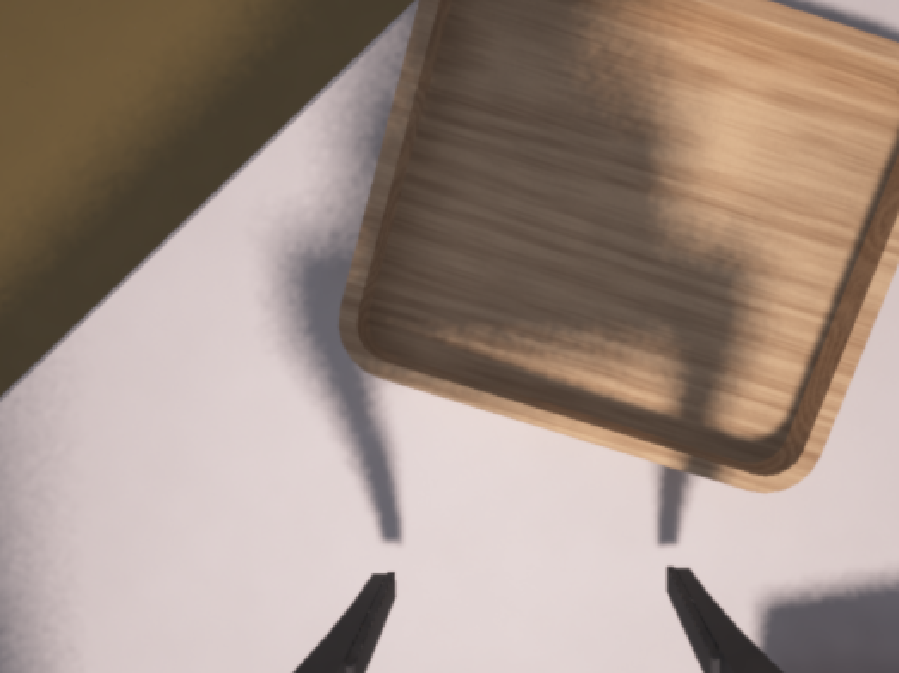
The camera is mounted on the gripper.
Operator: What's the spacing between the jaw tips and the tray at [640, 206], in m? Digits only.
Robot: 0.108
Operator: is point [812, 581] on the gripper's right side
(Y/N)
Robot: Y
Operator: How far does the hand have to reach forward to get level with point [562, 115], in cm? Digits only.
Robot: 0.7
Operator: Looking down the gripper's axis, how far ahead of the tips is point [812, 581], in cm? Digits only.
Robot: 0.9
